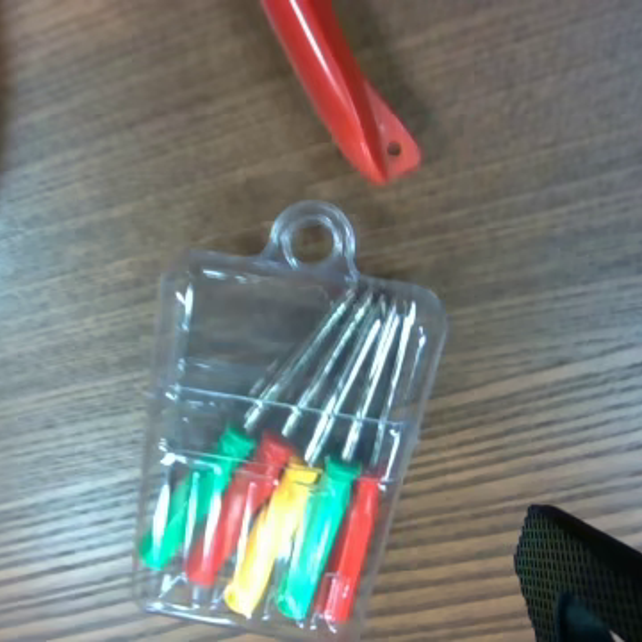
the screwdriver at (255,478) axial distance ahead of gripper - 0.06 meters
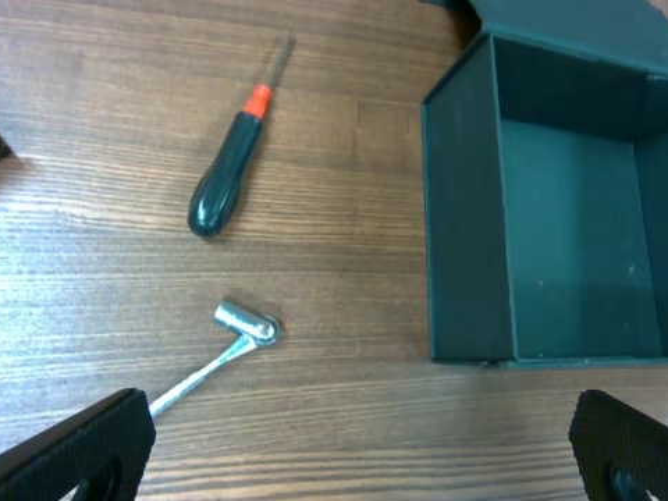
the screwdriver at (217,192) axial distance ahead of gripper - 0.16 meters
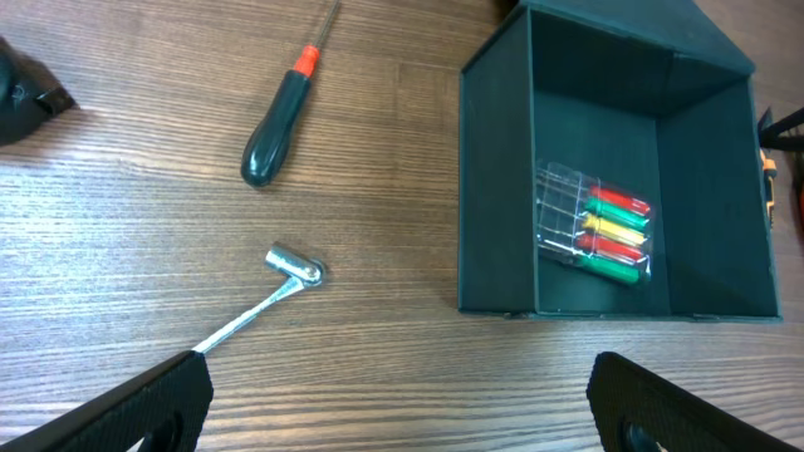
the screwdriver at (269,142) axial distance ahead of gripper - 0.16 meters
